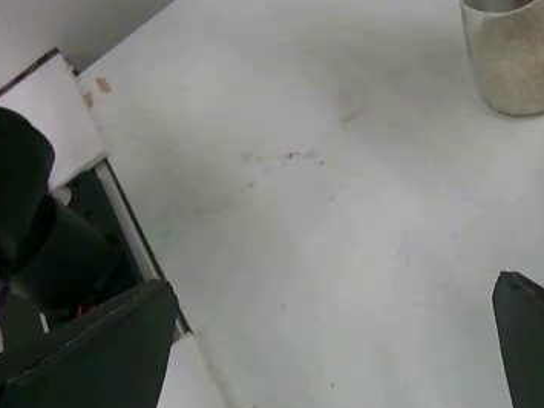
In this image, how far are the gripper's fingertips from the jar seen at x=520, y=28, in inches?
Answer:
8.3
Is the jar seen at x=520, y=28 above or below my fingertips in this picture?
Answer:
above
